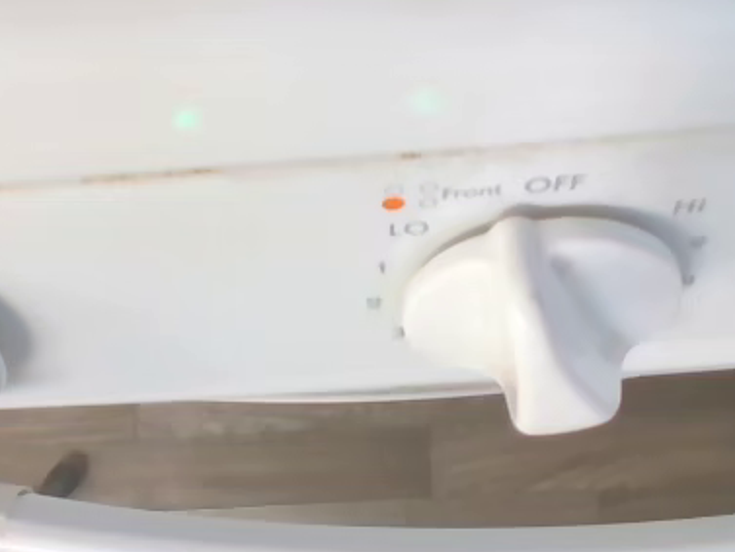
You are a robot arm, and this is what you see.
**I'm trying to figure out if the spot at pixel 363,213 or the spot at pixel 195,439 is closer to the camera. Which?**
The spot at pixel 363,213.

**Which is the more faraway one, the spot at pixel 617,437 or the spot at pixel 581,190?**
The spot at pixel 617,437.

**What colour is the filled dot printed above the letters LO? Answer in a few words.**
Bright orange

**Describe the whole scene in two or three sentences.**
A white appliance panel with a large white knob fills most of the view, with markings such as OFF, LO and Front printed around the knob. Below the panel, a pale bar runs across the bottom of the photo, with a wood-look floor visible behind it. The panel has a seam with some brownish stains along it.

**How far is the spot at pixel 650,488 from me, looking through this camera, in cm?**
Approximately 110.8 centimetres.

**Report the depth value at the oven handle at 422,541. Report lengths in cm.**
Approximately 30.6 centimetres.

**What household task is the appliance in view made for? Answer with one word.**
Cooking

